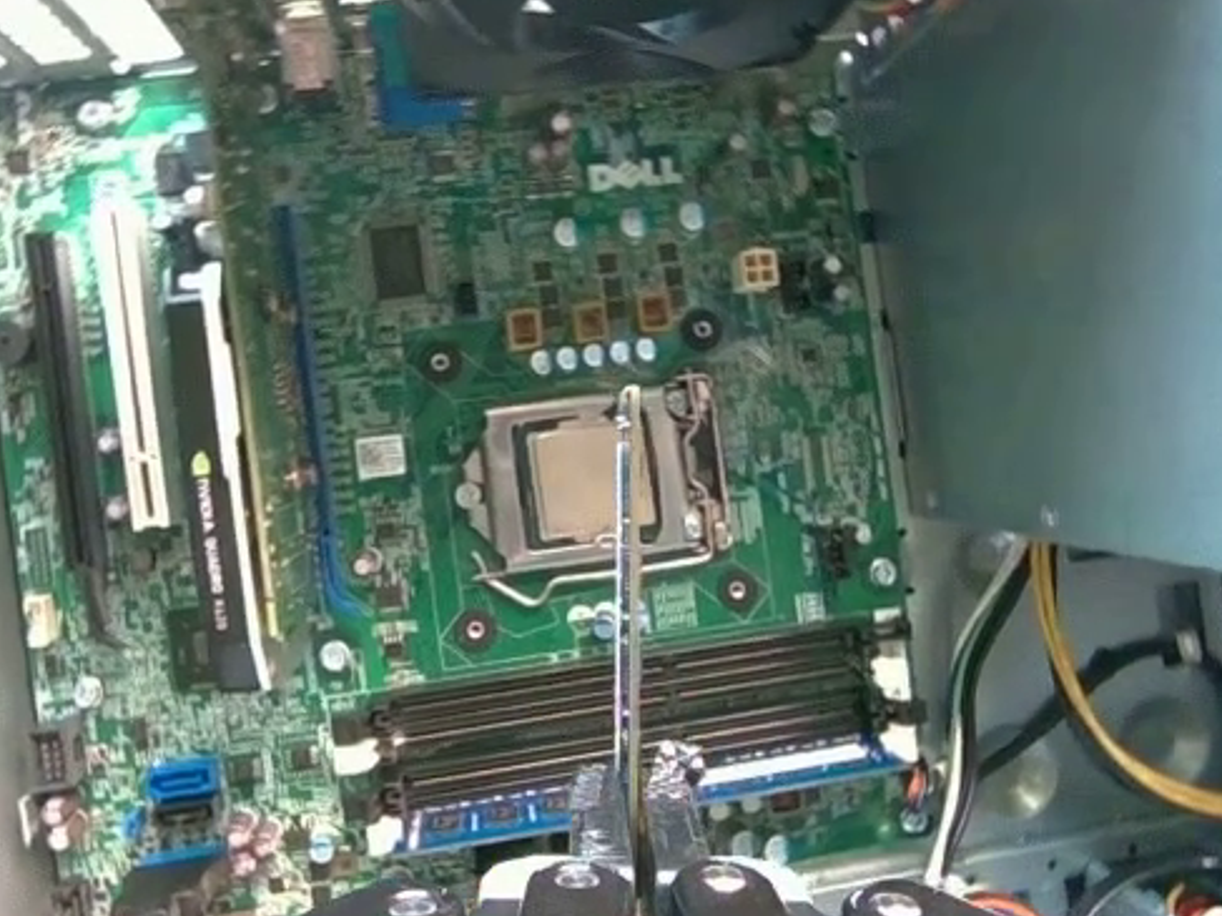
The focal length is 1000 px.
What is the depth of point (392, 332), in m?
0.277
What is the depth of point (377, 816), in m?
0.256
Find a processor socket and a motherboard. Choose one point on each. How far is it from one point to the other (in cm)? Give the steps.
Processor socket: at (540, 468), depth ≈ 27.3 cm
Motherboard: at (324, 312), depth ≈ 27.5 cm
Gap in the image plane ≈ 7.3 cm
Depth gap = 27.5 - 27.3 = 0.2 cm
Distance = √(gap in the image plane² + depth gap²) = √(7.3² + 0.2²) = 7.3 cm
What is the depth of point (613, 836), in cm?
12.4
